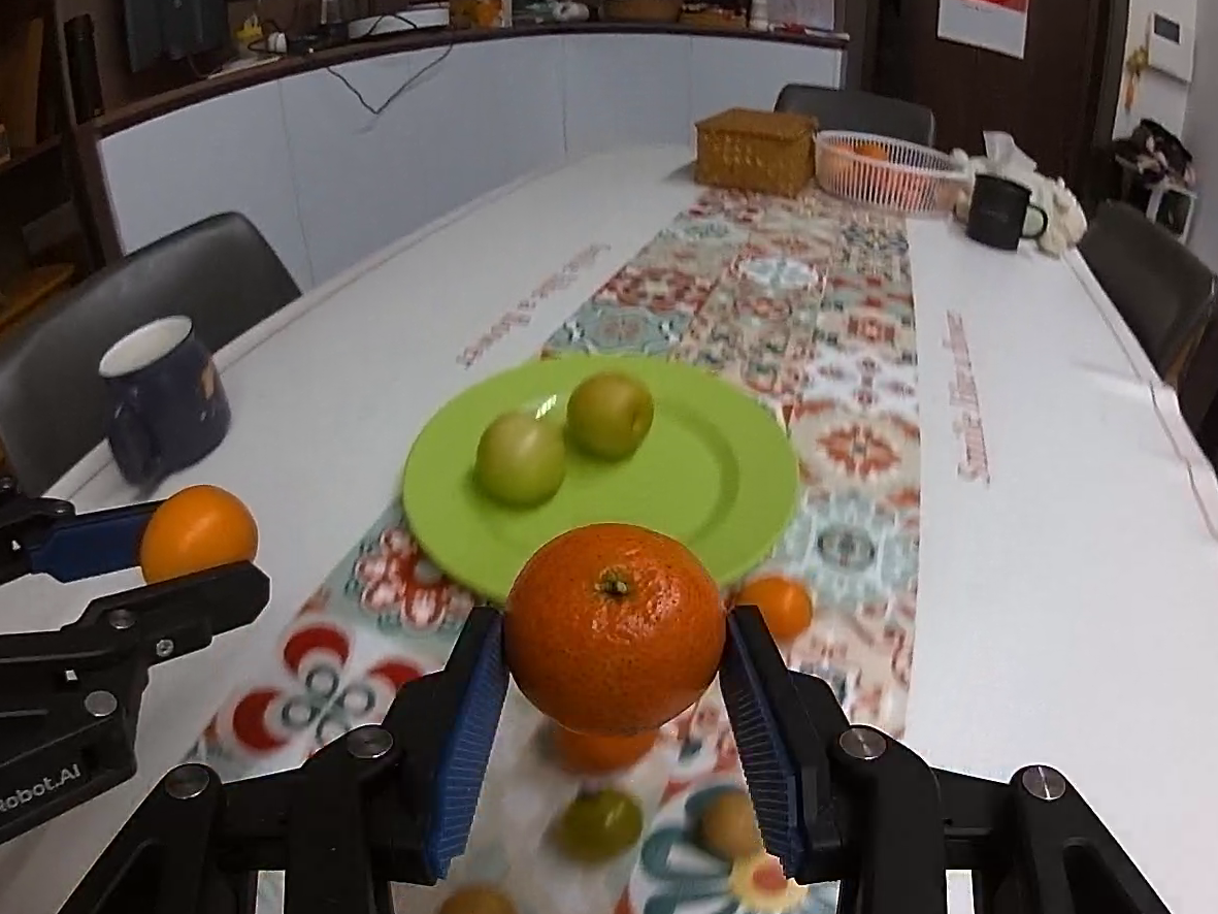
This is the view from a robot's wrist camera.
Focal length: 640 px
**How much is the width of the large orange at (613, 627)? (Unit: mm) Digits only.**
38

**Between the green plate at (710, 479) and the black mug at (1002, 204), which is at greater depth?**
black mug

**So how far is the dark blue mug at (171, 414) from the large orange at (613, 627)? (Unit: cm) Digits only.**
39.1

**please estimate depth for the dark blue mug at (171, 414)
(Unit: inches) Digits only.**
13.8

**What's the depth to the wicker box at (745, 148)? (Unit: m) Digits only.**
0.826

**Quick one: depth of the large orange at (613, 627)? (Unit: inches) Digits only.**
4.0

